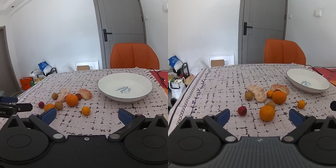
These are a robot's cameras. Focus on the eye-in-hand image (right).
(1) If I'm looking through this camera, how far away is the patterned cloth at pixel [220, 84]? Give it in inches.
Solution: 14.9 inches
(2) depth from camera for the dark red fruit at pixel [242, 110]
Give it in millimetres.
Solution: 236 millimetres
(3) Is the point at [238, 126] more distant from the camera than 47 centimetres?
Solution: No
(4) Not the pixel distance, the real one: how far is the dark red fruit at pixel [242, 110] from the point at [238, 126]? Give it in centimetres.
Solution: 4.0 centimetres
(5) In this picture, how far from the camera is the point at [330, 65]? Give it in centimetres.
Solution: 83.3 centimetres
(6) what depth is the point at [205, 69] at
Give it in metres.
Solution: 0.522 metres
